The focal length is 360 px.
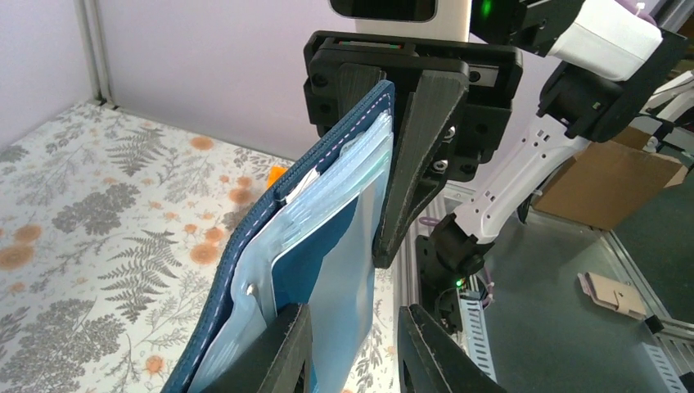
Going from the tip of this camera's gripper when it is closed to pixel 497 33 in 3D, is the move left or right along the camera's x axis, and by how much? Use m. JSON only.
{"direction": "right", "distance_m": 0.098}

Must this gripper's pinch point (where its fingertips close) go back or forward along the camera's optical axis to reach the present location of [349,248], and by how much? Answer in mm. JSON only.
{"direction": "forward", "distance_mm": 18}

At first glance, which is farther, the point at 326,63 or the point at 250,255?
the point at 326,63

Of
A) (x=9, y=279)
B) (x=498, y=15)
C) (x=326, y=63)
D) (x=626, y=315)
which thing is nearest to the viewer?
(x=326, y=63)

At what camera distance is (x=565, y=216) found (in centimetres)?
90.1

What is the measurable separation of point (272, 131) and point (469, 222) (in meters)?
0.507

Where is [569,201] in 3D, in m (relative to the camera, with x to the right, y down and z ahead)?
(0.548, 0.016, 0.872)

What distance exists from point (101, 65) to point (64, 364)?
2.028 ft

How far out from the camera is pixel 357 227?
0.369 ft

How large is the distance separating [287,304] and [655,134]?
903 mm

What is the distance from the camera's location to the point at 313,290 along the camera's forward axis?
4.12 inches

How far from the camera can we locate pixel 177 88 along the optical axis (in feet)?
2.570

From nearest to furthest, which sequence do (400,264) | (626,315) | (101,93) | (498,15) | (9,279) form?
(498,15) < (9,279) < (400,264) < (626,315) < (101,93)

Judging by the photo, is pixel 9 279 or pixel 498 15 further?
pixel 9 279

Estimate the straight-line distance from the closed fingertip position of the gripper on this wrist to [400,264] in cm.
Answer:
57.5

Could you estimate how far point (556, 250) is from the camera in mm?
809

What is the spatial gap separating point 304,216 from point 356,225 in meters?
0.024

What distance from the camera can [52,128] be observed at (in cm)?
66.1

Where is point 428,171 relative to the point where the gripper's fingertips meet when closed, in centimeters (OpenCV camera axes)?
(3.7, -4.6, 7.8)

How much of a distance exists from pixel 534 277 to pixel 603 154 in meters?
0.322

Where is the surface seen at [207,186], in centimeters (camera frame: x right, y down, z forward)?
(-26.5, -1.7, 66.4)

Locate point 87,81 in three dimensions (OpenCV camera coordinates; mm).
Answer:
(-558, -243, 748)

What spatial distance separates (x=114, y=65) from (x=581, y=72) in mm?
864

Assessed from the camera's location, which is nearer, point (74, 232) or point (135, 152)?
point (74, 232)

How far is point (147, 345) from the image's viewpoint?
44.0 cm

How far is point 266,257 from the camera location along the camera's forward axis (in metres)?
0.086

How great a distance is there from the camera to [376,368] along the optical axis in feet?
1.645
